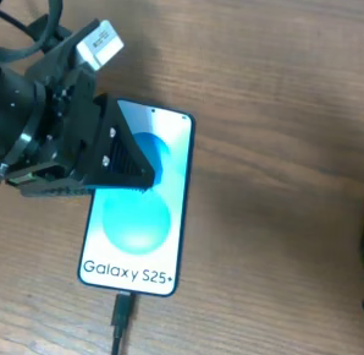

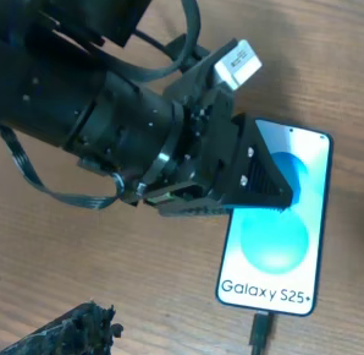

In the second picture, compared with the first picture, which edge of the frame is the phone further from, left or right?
left

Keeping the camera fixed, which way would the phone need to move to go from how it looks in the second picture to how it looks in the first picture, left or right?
left

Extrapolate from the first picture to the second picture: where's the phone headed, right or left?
right

